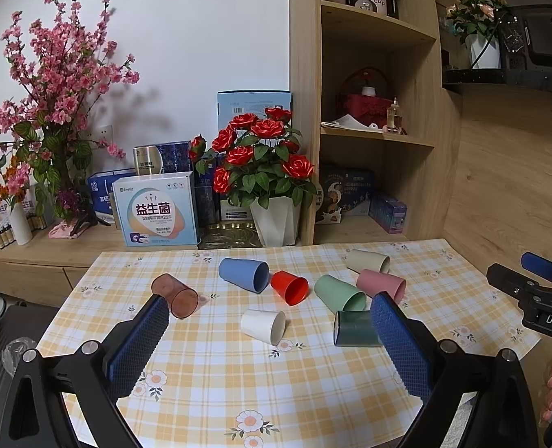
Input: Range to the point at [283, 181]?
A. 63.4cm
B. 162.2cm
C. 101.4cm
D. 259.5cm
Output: A. 63.4cm
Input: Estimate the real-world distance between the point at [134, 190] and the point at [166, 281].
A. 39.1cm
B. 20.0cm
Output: A. 39.1cm
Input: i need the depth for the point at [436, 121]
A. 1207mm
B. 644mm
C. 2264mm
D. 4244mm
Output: B. 644mm
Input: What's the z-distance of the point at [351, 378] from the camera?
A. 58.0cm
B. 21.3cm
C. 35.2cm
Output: C. 35.2cm
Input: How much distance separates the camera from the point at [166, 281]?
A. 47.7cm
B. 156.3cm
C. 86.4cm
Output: A. 47.7cm
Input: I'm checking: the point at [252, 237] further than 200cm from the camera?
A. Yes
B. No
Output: B. No
